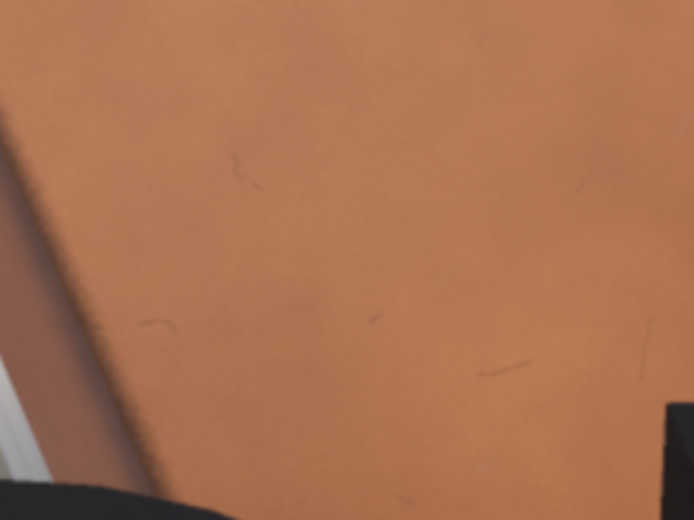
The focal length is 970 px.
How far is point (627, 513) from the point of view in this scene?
0.504 feet

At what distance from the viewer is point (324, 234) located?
16.2 centimetres

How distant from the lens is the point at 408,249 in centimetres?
16.2

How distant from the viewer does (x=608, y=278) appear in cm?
16.2
